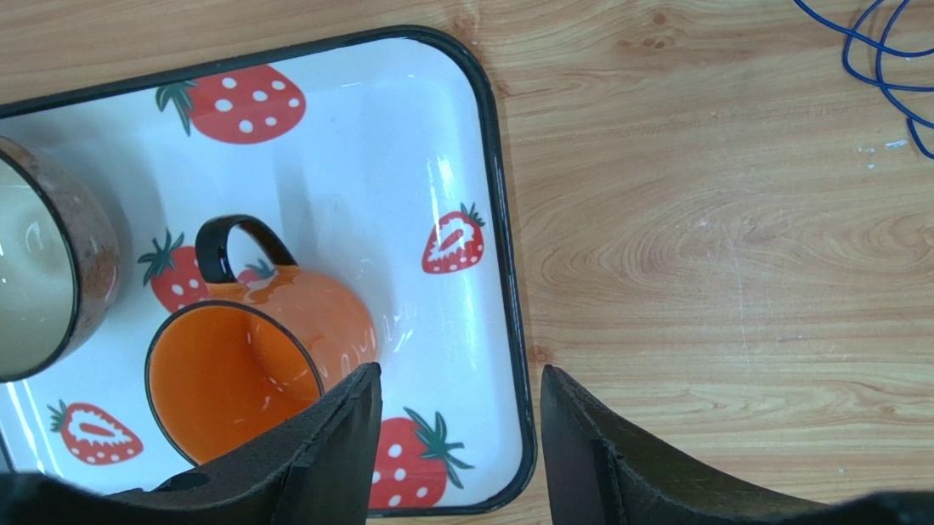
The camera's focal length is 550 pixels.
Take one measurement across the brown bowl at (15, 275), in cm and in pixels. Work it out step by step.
True span ≈ 12.2 cm
Edges: (15, 142), (15, 380)
Span in pixels = 380 − 142 = 238 px
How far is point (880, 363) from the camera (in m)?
0.285
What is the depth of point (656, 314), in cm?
29.6
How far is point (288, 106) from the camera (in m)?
0.291
